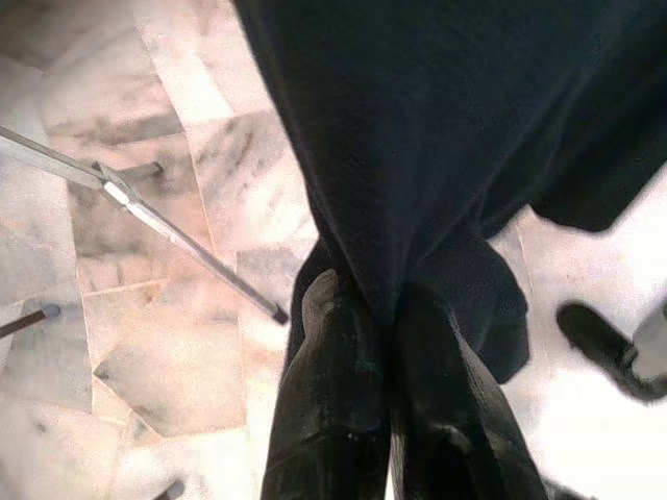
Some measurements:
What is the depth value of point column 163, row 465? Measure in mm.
800 millimetres
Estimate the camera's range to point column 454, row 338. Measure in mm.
67 millimetres
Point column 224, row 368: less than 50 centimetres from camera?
no
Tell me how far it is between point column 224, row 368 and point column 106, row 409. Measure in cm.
25.9 centimetres
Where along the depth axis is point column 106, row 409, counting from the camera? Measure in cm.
84.2 centimetres
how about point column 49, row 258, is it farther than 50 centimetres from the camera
yes
